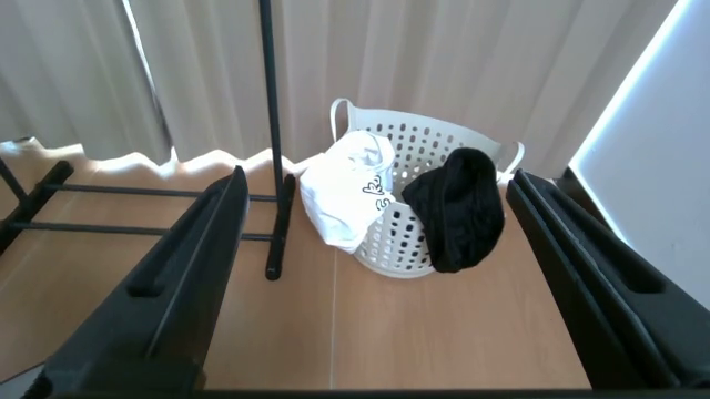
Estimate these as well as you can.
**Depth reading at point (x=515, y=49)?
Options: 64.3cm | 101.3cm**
101.3cm

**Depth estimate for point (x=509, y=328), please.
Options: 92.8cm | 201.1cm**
92.8cm

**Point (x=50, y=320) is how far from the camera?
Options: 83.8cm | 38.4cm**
83.8cm

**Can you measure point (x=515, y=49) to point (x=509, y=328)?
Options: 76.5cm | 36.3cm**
76.5cm

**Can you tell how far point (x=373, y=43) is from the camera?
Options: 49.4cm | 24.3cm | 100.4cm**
100.4cm

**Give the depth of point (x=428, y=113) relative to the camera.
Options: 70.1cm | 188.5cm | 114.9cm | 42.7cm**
114.9cm

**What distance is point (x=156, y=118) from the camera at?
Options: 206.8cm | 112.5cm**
112.5cm

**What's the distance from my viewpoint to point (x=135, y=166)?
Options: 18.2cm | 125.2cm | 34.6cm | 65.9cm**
125.2cm

